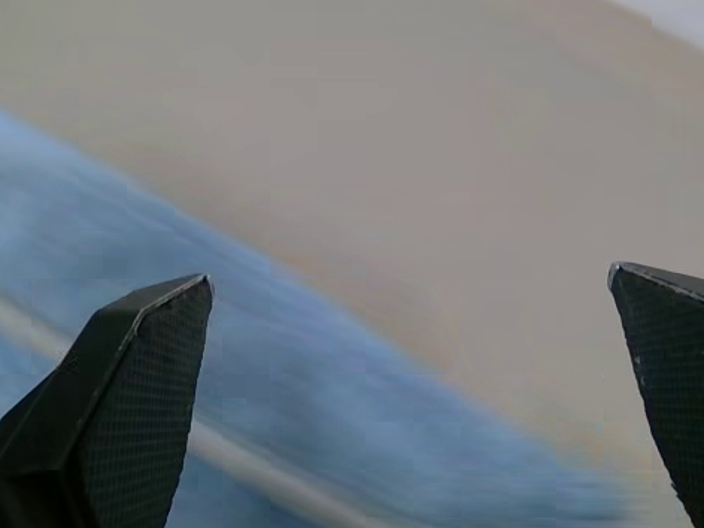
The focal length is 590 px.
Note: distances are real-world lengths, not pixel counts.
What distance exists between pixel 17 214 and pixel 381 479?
134 mm

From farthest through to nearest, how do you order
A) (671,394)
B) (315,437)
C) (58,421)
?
(315,437), (671,394), (58,421)

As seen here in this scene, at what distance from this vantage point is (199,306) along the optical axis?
10.2cm

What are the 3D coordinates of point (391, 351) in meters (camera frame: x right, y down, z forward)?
(0.011, 0.025, 0.171)

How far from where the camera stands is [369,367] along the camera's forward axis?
0.165 m

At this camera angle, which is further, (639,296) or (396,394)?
(396,394)

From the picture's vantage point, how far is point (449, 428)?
0.155 meters

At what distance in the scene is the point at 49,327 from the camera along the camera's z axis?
0.159m

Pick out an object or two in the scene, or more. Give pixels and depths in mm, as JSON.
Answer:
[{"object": "cloth", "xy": [54, 272], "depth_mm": 169}]

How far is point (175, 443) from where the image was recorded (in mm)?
88

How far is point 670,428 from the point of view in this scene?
85 millimetres

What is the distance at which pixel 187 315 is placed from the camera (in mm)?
95

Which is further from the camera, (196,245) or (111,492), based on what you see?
(196,245)

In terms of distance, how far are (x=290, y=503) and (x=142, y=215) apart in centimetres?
10.2

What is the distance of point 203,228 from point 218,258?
0.014 meters

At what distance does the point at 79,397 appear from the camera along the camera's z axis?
64mm

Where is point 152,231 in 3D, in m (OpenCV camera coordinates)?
(-0.062, -0.010, 0.185)
